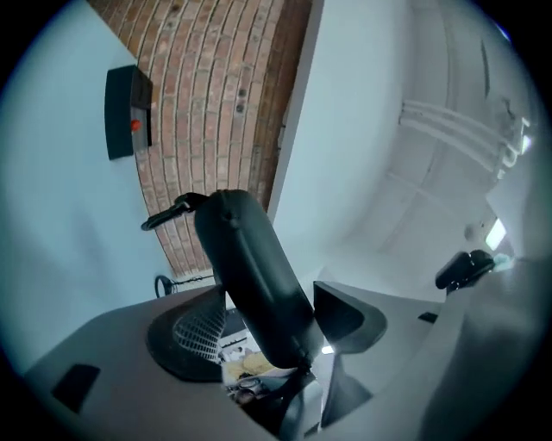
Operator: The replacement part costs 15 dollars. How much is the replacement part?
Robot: The replacement part costs 15 dollars.
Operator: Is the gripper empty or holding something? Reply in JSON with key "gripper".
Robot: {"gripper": "holding something"}
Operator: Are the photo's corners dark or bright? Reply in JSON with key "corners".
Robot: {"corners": "dark"}
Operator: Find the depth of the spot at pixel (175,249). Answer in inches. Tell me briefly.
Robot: The camera is 27.3 in from the spot at pixel (175,249).
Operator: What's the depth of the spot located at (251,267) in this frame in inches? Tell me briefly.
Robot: Maybe 3.5 in.
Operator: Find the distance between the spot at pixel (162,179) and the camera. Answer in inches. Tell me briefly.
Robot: That's 18.2 in.
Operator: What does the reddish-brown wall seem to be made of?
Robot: It seems to be made of bricks with mortar between them.
